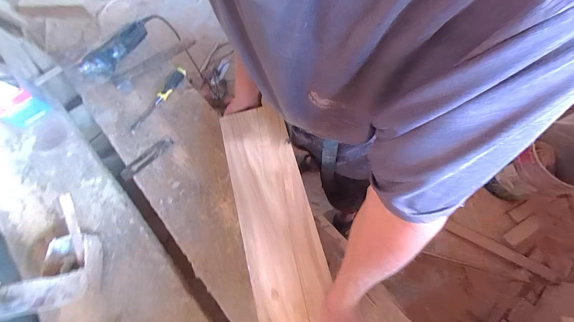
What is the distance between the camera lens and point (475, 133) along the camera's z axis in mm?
162

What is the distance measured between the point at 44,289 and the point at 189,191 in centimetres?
33.4

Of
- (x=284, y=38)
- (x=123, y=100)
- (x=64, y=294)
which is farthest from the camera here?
(x=123, y=100)

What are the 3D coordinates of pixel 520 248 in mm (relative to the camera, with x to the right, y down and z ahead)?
(1154, 433, 1225)

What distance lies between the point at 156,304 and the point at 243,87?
577 mm

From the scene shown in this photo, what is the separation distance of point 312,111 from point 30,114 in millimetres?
877

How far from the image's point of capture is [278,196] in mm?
531

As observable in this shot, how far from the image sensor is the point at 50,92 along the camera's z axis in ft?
2.66

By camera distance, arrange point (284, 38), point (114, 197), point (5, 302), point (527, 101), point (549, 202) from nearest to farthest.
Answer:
point (527, 101)
point (284, 38)
point (5, 302)
point (114, 197)
point (549, 202)

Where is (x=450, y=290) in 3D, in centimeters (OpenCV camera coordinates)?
(78.6, 62.2, 118.9)

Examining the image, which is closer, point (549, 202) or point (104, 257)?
point (104, 257)

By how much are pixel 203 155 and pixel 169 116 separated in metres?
0.18

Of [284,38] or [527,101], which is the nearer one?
[527,101]

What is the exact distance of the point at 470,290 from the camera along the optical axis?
1175mm

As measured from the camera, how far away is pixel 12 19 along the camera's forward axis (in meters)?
1.60

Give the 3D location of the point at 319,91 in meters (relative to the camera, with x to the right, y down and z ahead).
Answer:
(0.035, -0.076, 0.271)

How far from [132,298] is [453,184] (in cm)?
72.8

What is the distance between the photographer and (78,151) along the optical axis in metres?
0.74

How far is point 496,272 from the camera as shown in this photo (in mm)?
1201

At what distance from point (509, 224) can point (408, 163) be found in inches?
60.42

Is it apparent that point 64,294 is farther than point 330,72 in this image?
Yes

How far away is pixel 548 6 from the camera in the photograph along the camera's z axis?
10.3cm

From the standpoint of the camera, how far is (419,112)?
16.9 cm
